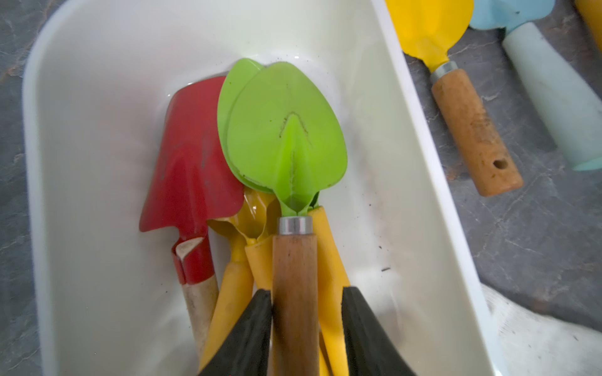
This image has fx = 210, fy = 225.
Could you tell me how far to the left or right the storage box at (97, 80) is from the fingers?
[1] right: 4 in
[2] left: 4 in
[2]
Would you say the green shovel at (283, 130) is left or right of the gripper?
[1] right
[2] left
[2]
